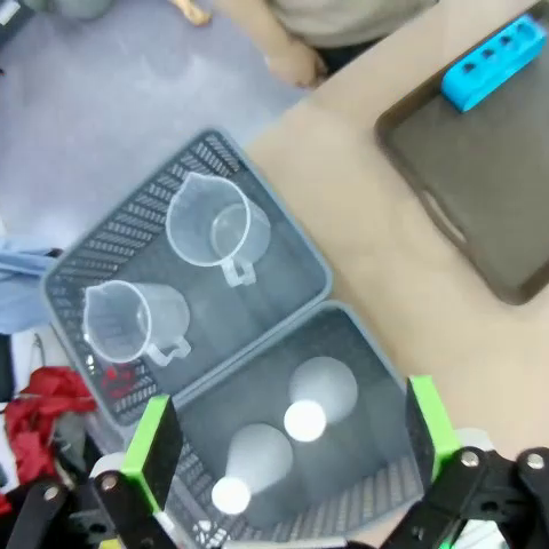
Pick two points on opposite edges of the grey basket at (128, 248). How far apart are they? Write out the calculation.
Actual size: about 32.5 cm
Opposite edges: (71, 358), (280, 202)
Size in pixels = sqrt((280 - 71)^2 + (358 - 202)^2) = 261 px
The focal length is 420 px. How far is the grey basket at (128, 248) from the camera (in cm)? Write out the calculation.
Depth = focal length * actual size / size in pixels = 420 * 32.5 / 261 = 52.3 cm
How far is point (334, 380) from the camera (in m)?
0.466
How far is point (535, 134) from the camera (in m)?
0.429
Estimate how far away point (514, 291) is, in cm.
43.4
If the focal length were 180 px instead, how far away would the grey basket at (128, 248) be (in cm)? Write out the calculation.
Depth = focal length * actual size / size in pixels = 180 * 32.5 / 261 = 22.4 cm
